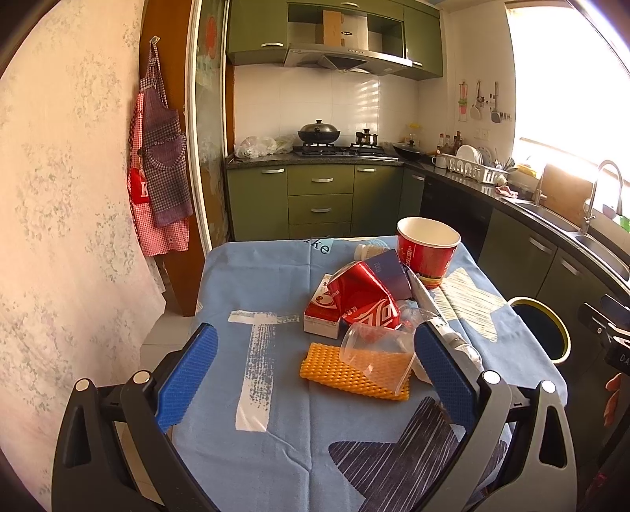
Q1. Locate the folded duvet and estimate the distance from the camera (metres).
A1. I can't find the folded duvet in this picture.

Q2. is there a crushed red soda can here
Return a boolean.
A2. True

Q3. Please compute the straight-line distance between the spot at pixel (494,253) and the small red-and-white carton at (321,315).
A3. About 1.046 m, straight-line.

